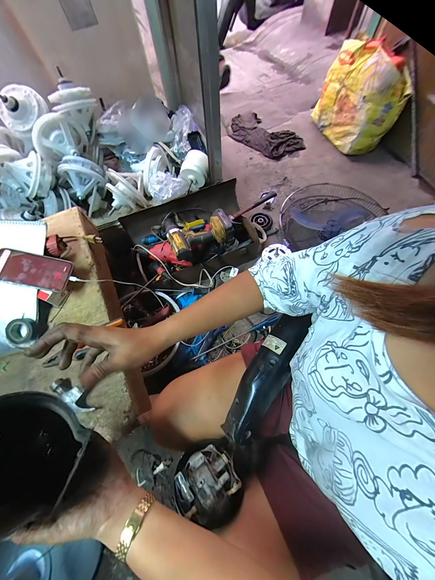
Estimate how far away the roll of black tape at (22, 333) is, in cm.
49.4
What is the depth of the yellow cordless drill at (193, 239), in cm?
78.8
